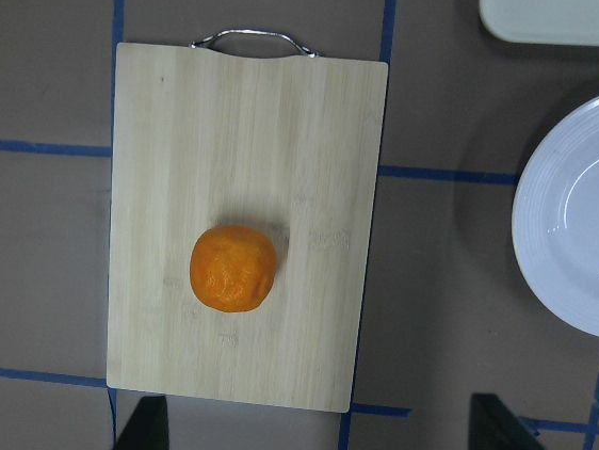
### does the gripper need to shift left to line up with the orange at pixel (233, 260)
yes

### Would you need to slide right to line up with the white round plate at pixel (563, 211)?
yes

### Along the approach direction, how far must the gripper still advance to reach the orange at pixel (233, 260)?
21.6 cm

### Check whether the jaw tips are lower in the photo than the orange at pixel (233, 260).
yes

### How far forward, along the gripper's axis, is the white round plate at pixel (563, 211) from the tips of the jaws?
25.0 cm

